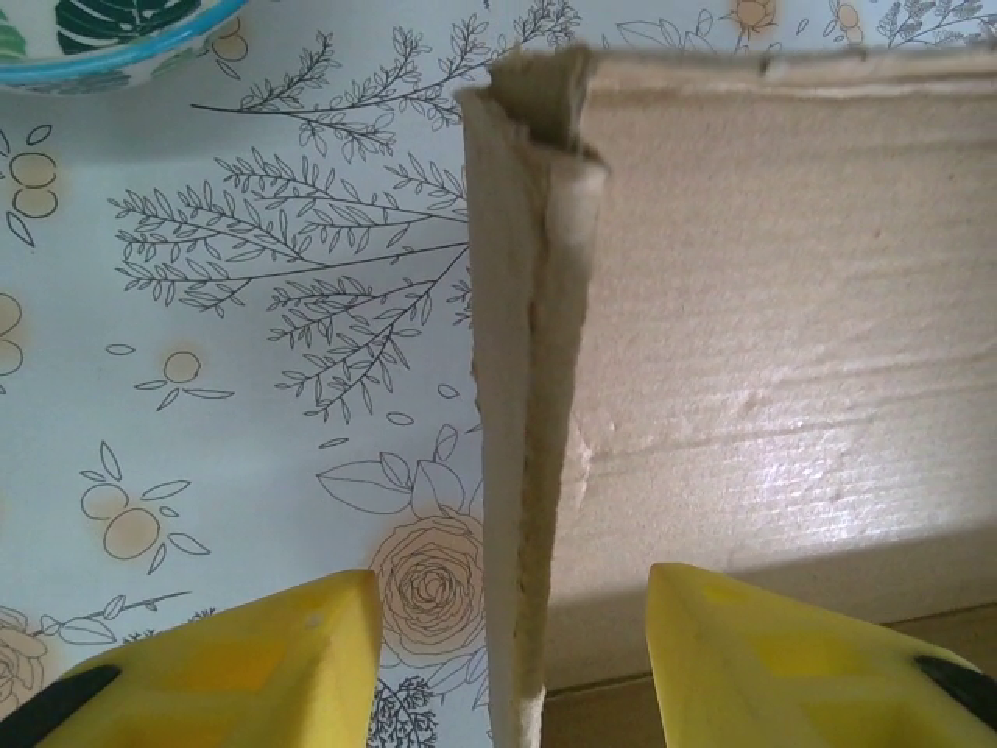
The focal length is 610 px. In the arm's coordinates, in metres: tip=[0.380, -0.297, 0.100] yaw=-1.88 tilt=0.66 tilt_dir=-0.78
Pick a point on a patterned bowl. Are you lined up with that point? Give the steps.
Patterned bowl: pixel (109, 24)
Where the gripper would land if it went straight down: (417, 534)
Gap right in the picture: about -0.078 m
Gap up in the picture: about 0.126 m
Picture right, in the arm's axes = (cos(yaw), sin(yaw)) = (cos(-1.88), sin(-1.88)) = (-0.304, -0.953)
Picture up, in the arm's axes = (-sin(yaw), cos(yaw)) = (0.953, -0.304)
Move = gap right * picture right + gap up * picture up = -0.078 * (-0.304, -0.953) + 0.126 * (0.953, -0.304) = (0.144, 0.036) m
New position = tip + move = (0.380, -0.297) + (0.144, 0.036) = (0.524, -0.261) m
Length of the move = sqrt(0.144^2 + 0.036^2) = 0.148 m
Lined up (within 0.02 m)? 0.148 >= 0.02, so no
